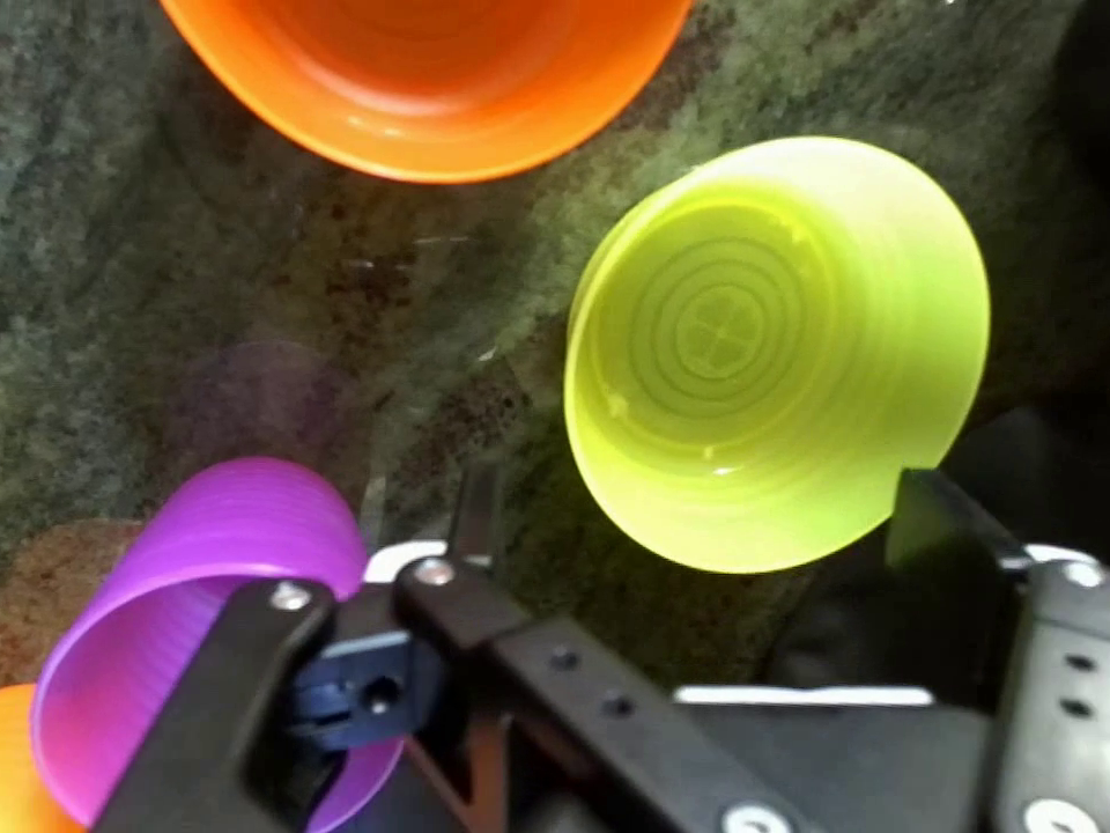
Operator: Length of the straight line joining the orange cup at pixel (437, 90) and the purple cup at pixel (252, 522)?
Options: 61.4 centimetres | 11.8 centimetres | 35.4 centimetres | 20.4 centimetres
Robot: 11.8 centimetres
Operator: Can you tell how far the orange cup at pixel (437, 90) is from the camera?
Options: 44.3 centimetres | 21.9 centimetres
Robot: 21.9 centimetres
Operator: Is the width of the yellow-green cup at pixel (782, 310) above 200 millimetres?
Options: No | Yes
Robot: No
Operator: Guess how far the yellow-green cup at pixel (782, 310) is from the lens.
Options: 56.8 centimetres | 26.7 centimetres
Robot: 26.7 centimetres
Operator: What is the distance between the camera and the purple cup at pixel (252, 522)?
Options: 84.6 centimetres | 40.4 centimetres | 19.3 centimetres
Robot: 19.3 centimetres
